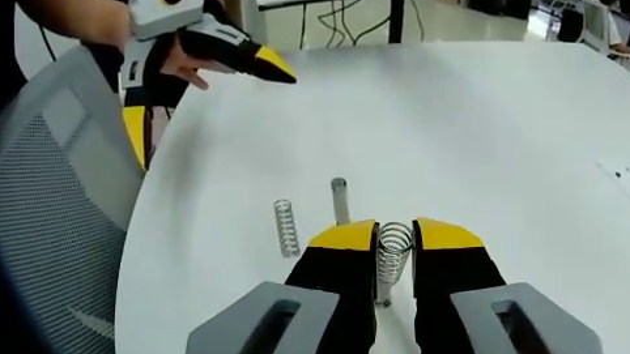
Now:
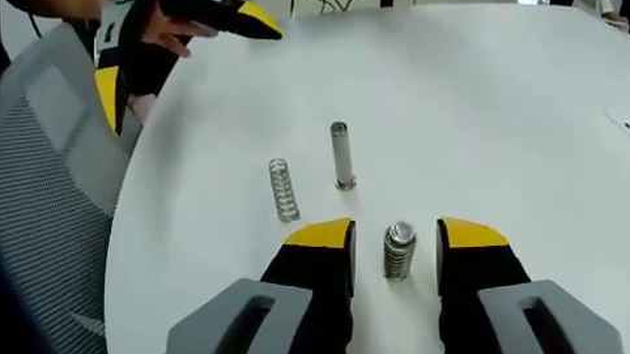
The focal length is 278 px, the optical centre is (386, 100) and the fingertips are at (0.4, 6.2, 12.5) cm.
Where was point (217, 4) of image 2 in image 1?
[235, 47]
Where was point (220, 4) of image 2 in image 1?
[238, 47]
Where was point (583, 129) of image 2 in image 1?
[572, 180]
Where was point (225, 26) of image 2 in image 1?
[243, 68]
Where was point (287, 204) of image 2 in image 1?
[289, 240]
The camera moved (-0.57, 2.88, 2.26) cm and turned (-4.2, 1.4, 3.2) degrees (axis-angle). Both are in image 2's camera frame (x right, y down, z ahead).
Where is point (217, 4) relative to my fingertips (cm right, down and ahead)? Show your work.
Match in image 1: (235, 47)
Lens distortion: too large to triangulate
Depth by eye ~ 20.4 cm
Right of the camera ~ -15.1 cm
Down from the camera ~ -8.6 cm
From the fingertips = (right, down, depth) - fingertips = (-15.1, -8.6, 20.4) - (0.4, 6.2, 12.5) = (-15.5, -14.8, 7.9) cm
Between the fingers? no
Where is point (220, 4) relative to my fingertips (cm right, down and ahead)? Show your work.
Match in image 1: (238, 47)
Lens distortion: too large to triangulate
Depth by eye ~ 20.5 cm
Right of the camera ~ -14.9 cm
Down from the camera ~ -8.6 cm
From the fingertips = (right, down, depth) - fingertips = (-14.9, -8.6, 20.5) - (0.4, 6.2, 12.5) = (-15.3, -14.8, 8.0) cm
Between the fingers? no
